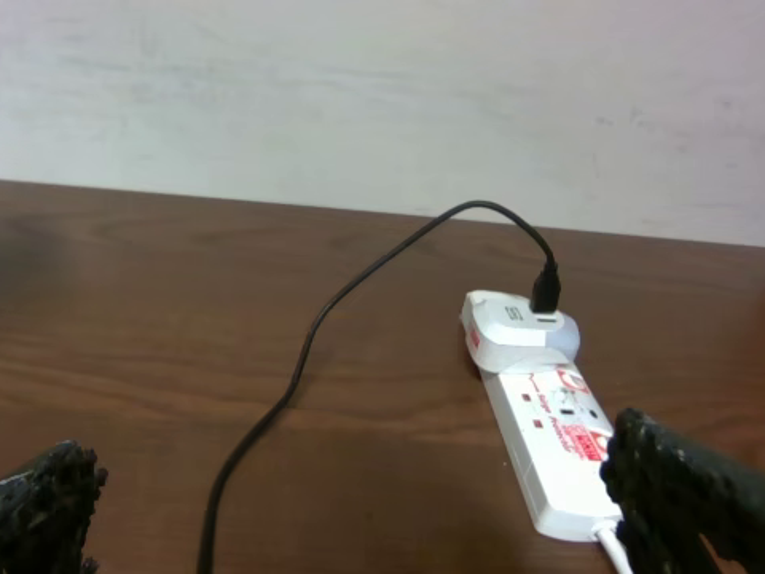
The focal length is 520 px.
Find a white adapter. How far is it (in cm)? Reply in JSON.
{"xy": [521, 343], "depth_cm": 33.3}
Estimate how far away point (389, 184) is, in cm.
61.1
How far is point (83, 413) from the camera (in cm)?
31.6
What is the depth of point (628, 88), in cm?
54.8
